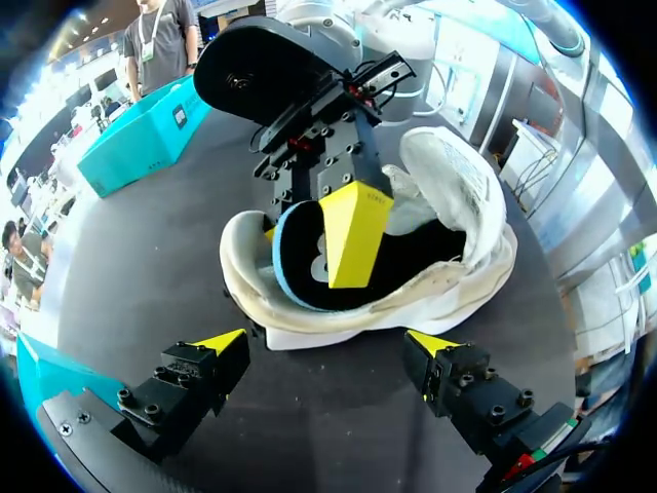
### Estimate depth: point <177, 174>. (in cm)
32.5 centimeters.

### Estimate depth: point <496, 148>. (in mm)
1439 millimeters.

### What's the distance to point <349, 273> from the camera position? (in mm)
90 millimeters.

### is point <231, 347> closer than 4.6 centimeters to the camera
No.

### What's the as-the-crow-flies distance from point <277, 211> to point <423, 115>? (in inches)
19.7 inches.

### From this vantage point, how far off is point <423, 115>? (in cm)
42.3 centimeters.

